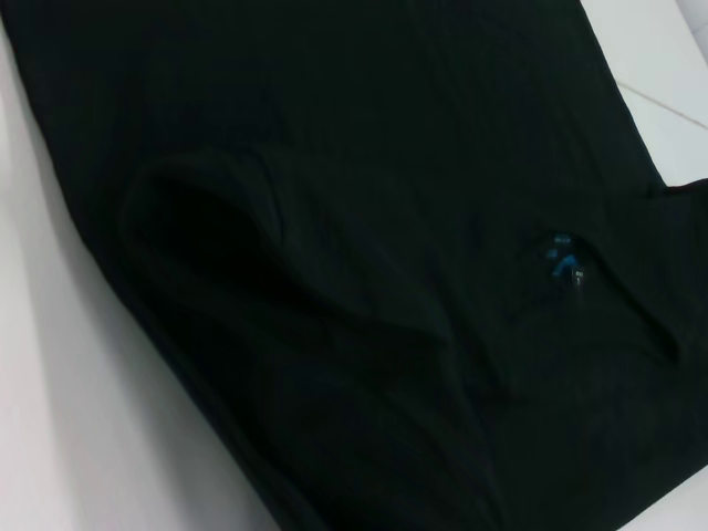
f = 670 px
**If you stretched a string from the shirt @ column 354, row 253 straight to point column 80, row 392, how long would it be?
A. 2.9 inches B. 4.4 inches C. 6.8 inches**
B.

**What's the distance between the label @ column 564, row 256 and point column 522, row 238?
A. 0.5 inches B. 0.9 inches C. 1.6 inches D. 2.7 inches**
C.

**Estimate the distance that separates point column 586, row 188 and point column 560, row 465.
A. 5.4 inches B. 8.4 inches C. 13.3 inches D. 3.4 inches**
B.

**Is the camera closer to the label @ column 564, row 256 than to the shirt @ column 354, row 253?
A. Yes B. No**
B.

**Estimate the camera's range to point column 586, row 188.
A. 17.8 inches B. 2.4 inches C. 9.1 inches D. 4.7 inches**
A.

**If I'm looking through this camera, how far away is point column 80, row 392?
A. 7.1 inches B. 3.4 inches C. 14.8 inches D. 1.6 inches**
A.

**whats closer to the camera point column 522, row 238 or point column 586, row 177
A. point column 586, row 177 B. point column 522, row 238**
B.

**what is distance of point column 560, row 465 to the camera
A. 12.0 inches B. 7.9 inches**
A.

